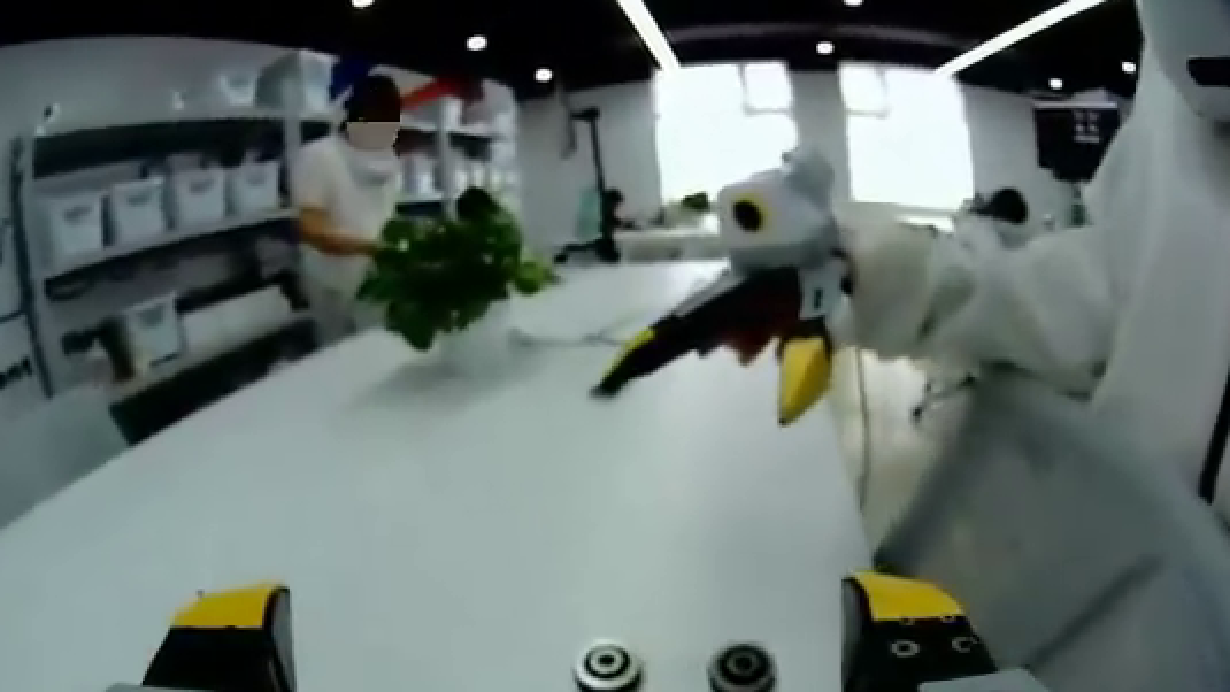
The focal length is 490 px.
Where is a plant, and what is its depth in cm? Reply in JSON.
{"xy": [442, 270], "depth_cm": 79.4}
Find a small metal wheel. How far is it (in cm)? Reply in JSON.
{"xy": [610, 672], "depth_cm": 26.1}
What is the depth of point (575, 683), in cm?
27.3
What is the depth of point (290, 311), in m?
2.440
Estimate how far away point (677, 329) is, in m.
0.331
